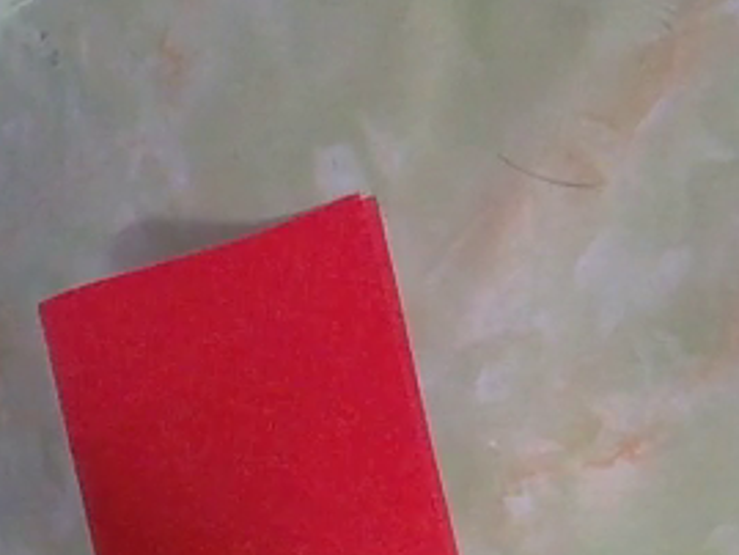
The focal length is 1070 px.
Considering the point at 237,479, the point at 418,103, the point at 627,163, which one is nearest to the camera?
the point at 627,163

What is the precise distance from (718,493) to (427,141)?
0.243 ft

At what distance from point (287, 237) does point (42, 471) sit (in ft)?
0.436

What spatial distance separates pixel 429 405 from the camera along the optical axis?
183 millimetres

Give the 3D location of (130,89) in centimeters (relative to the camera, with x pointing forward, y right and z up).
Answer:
(24.5, -4.9, 3.9)

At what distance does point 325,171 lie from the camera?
19.8cm

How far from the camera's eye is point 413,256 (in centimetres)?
18.3

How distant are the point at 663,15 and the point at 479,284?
0.170 feet

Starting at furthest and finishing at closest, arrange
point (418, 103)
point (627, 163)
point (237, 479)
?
point (237, 479), point (418, 103), point (627, 163)

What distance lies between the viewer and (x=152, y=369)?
9.32 inches

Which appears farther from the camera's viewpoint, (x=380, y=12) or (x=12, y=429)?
(x=12, y=429)

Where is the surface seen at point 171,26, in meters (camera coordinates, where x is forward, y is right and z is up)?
(0.231, -0.038, 0.050)

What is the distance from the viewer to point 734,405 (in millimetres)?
137

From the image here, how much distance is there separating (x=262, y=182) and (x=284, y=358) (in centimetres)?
3.4

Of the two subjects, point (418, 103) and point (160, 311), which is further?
point (160, 311)

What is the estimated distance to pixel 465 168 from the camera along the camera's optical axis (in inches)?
6.77

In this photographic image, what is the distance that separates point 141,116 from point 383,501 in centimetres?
10.3

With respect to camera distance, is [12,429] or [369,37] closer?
[369,37]

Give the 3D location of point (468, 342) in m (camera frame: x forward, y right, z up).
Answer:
(0.175, 0.016, -0.011)

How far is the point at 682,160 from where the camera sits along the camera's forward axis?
141 mm

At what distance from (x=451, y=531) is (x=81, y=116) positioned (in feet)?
0.453

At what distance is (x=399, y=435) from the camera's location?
0.189 m

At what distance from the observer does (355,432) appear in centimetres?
19.6
